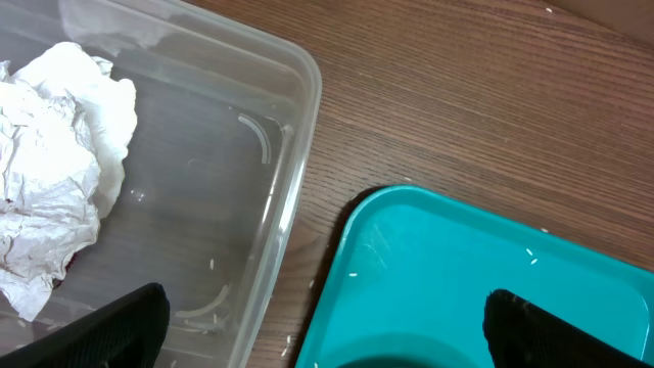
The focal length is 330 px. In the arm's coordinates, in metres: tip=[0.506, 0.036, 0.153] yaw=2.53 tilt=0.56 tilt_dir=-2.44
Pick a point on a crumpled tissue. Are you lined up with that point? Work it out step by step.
Crumpled tissue: pixel (56, 184)
Where the gripper would land: (292, 247)
Offset right in the picture ≈ -0.130 m
Offset up in the picture ≈ 0.039 m
Picture right, in the arm's axes = (cos(yaw), sin(yaw)) = (cos(2.53), sin(2.53)) = (-0.819, 0.574)
Picture up, in the arm's axes = (-sin(yaw), cos(yaw)) = (-0.574, -0.819)
Move = offset right × picture right + offset up × picture up = -0.130 × (-0.819, 0.574) + 0.039 × (-0.574, -0.819) = (0.084, -0.107) m
Goal = tip + move = (0.506, 0.036) + (0.084, -0.107) = (0.590, -0.071) m
Length of the move = √(0.084² + (-0.107)²) = 0.136 m
Lined up (within 0.02 m)? 0.136 ≥ 0.02, so no
